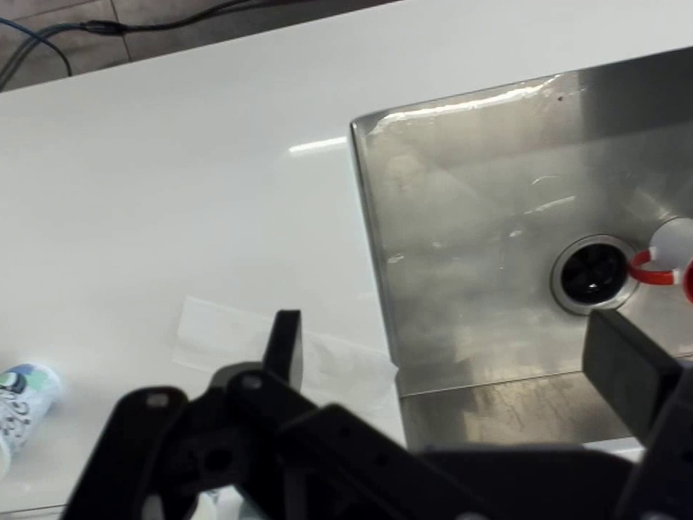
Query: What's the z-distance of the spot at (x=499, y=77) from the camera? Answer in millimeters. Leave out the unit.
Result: 469
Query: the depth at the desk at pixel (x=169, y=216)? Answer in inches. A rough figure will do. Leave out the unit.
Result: 21
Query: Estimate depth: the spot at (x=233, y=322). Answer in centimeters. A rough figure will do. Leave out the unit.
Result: 56
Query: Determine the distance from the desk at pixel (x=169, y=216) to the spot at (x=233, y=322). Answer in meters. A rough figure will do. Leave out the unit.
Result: 0.13
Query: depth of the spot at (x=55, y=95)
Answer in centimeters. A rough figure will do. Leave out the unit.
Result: 49
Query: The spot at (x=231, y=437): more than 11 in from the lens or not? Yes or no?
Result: No.
